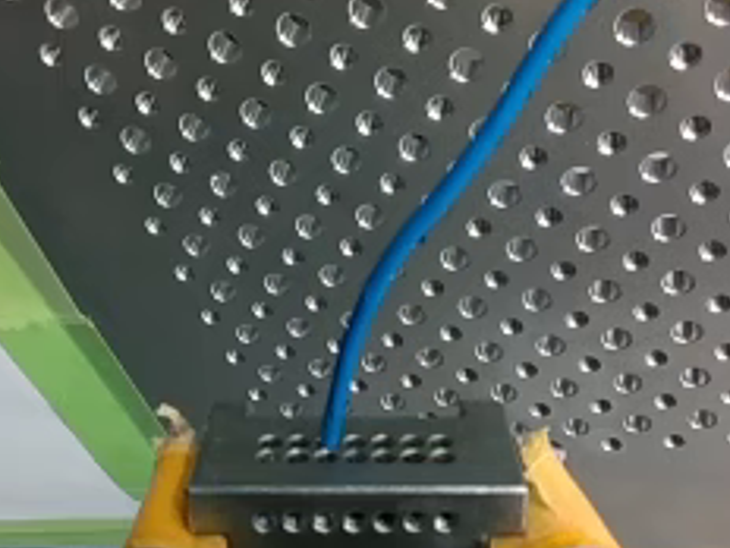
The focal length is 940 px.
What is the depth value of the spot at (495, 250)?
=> roughly 28.0 cm
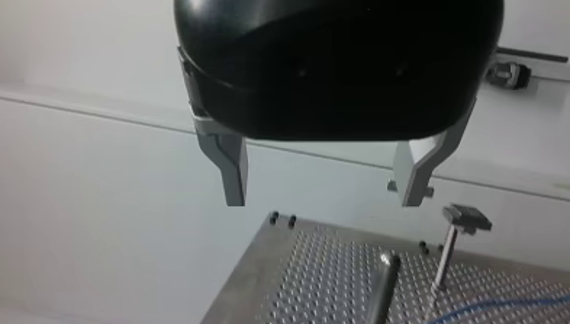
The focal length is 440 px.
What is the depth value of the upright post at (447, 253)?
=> roughly 54.5 cm
